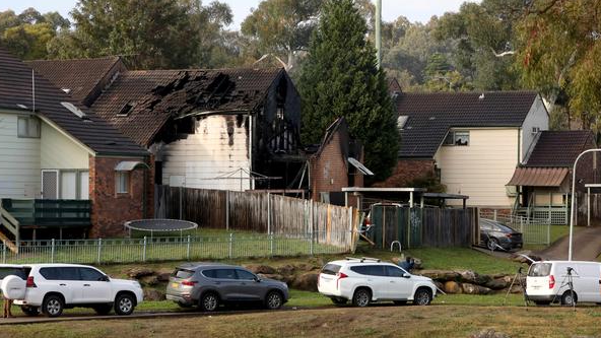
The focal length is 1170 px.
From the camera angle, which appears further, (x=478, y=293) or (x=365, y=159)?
(x=365, y=159)

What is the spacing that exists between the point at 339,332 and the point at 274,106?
31.7 metres

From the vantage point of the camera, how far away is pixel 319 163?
195ft

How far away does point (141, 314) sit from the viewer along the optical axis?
3434 cm

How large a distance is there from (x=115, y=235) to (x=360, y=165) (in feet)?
58.6

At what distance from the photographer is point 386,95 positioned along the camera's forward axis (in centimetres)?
6691

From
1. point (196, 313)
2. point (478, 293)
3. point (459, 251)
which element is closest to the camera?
point (196, 313)

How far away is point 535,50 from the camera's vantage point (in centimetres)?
2693

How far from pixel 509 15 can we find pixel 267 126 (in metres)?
33.6

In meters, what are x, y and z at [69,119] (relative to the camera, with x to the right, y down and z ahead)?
(-10.03, -2.16, 50.67)

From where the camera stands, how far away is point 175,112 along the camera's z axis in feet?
196

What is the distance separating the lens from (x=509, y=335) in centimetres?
3128

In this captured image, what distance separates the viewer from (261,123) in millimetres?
59663

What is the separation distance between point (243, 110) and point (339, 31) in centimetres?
1066

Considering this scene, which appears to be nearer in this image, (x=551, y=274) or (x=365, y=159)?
(x=551, y=274)

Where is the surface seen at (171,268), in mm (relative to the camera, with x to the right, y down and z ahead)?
(-4585, 3524, 41306)

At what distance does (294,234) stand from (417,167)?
26247 mm

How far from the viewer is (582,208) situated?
73.4 meters

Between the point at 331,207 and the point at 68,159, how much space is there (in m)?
11.3

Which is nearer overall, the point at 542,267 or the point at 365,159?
the point at 542,267

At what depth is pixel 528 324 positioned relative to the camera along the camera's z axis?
3301cm

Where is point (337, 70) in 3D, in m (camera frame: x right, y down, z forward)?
(2.08, -5.53, 65.42)

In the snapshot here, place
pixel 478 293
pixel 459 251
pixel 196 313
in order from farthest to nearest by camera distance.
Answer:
1. pixel 459 251
2. pixel 478 293
3. pixel 196 313
